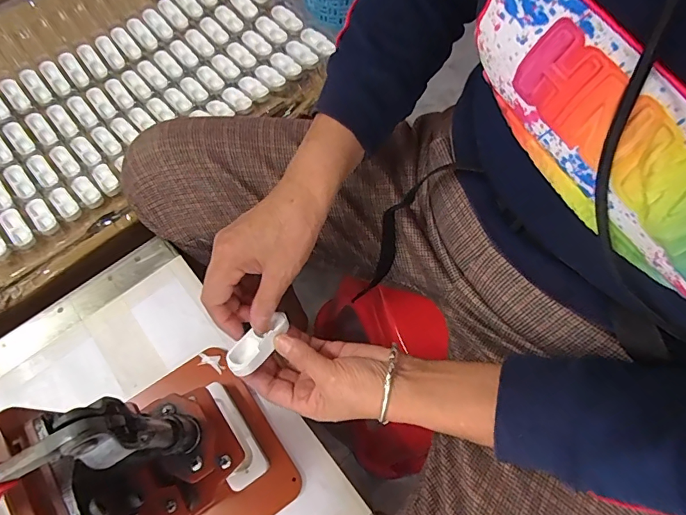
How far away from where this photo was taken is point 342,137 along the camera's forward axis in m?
0.349

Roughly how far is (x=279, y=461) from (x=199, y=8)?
2.335ft

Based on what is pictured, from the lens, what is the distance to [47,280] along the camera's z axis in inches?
20.17

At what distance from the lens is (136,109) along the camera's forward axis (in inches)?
25.84

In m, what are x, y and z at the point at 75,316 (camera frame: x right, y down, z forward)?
(-0.280, 0.061, 0.443)

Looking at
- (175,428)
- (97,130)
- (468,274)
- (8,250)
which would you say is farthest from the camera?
(97,130)

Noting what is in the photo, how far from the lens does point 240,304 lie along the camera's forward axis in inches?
14.92

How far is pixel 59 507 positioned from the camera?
0.179m

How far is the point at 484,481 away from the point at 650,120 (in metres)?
0.258

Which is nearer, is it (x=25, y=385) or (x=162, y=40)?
(x=25, y=385)

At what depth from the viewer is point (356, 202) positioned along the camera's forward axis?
0.442 meters

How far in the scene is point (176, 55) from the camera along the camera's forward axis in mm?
707

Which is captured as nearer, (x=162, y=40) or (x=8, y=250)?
(x=8, y=250)

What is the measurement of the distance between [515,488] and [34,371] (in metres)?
0.446

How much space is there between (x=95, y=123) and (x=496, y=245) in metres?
0.604

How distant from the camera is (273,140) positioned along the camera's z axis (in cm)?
45.2

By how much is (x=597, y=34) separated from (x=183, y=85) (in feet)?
2.054

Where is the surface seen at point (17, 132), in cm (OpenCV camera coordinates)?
(-48.0, -18.4, 61.9)

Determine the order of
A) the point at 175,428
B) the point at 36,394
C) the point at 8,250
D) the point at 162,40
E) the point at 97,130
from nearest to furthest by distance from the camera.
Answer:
the point at 175,428, the point at 36,394, the point at 8,250, the point at 97,130, the point at 162,40

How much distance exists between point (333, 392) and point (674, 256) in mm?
231

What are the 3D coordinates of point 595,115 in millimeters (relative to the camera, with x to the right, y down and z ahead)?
(117, -66, 214)

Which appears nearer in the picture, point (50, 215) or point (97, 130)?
point (50, 215)

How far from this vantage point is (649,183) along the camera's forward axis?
0.202m
